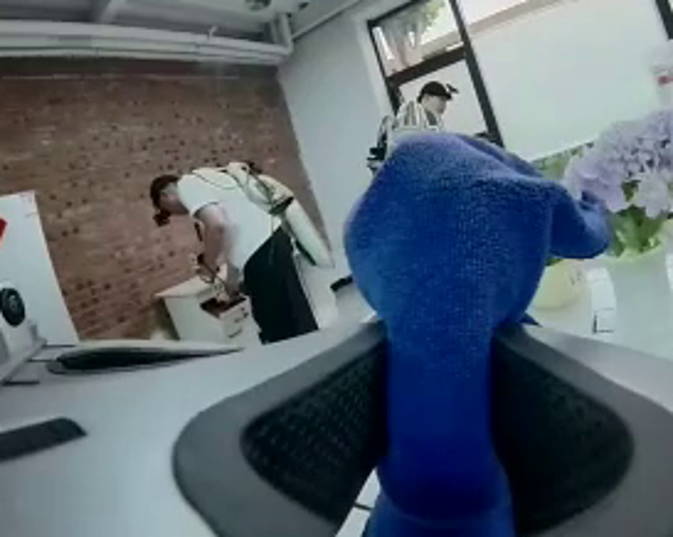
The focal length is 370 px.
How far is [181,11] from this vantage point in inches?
108.68

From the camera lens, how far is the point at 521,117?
2729 millimetres

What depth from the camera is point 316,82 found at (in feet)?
11.626

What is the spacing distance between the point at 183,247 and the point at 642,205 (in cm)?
325.1

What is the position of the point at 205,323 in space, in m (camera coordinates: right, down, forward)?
(-0.874, 0.386, 2.663)

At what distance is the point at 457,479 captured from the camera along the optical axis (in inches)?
3.85

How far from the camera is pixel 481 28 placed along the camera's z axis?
260.7 centimetres

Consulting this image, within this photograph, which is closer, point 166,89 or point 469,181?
point 469,181

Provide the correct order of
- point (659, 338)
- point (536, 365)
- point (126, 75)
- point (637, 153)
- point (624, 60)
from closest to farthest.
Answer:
point (536, 365), point (637, 153), point (659, 338), point (624, 60), point (126, 75)

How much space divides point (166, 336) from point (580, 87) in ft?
12.557

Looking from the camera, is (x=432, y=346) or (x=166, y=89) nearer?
(x=432, y=346)

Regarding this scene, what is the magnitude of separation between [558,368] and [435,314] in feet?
0.101

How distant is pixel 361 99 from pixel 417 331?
3.596 metres

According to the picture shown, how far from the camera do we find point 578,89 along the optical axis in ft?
7.674

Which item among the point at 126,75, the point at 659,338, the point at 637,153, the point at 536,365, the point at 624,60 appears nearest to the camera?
the point at 536,365

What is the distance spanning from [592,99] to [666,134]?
3053 millimetres

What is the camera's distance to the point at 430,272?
90 millimetres

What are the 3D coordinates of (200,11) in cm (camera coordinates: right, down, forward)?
(-135.1, -214.6, 285.7)

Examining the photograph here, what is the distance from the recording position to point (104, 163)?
2642 mm

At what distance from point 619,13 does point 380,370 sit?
11.091 feet

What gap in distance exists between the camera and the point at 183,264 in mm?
3105

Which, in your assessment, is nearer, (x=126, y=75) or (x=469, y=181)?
(x=469, y=181)

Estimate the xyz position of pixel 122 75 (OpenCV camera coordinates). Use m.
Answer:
(-1.786, -1.373, 2.663)
